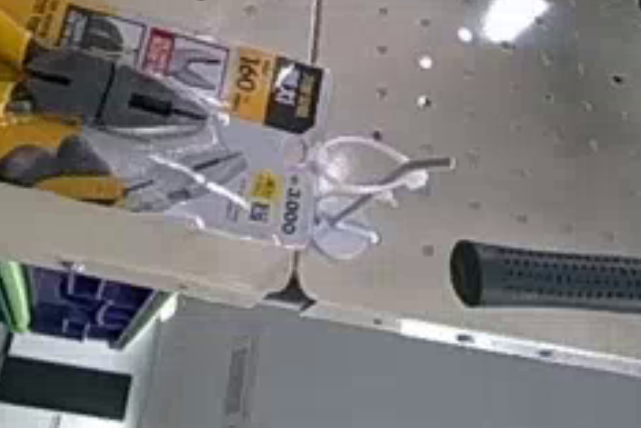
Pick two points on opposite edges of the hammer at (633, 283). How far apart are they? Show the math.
Actual size: about 2.2 cm
Opposite edges: (632, 311), (635, 257)
Size in the image = sqrt((635 - 632)^2 + (311 - 257)^2) = 54 px
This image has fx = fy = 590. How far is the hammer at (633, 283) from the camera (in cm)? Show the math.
Distance = focal length * actual size / size in the image = 590 * 2.2 / 54 = 24.0 cm
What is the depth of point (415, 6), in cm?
36.9
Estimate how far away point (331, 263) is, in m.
0.28
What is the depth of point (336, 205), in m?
0.29
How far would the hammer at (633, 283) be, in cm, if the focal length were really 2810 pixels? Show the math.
Distance = focal length * actual size / size in the image = 2810 * 2.2 / 54 = 114.5 cm
